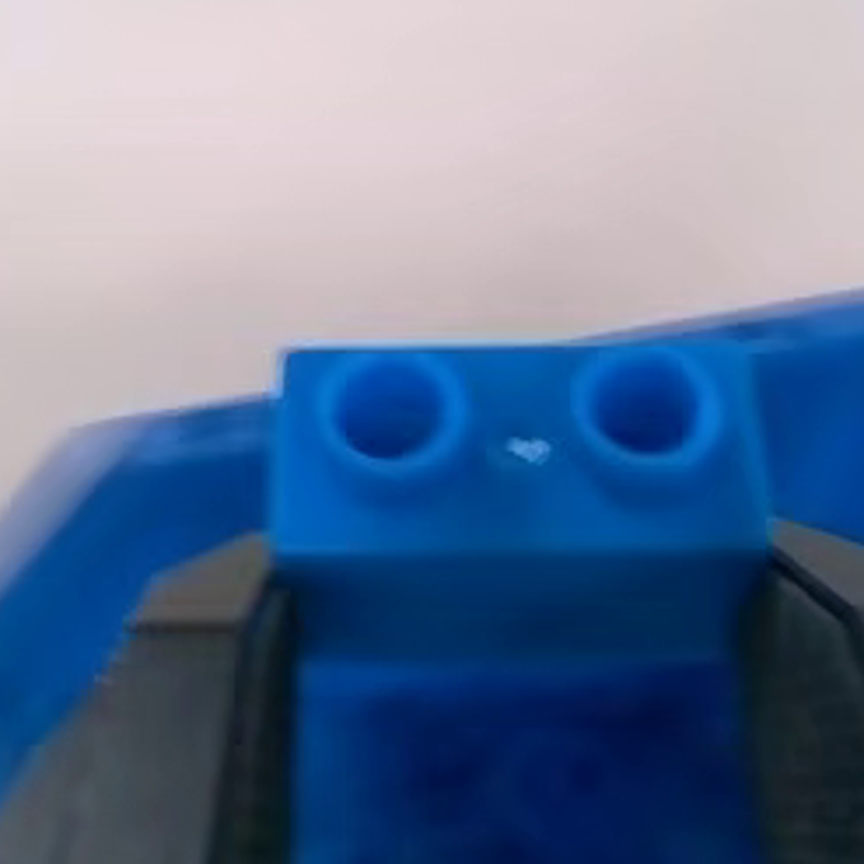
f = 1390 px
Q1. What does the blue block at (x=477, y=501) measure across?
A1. approx. 3.2 cm

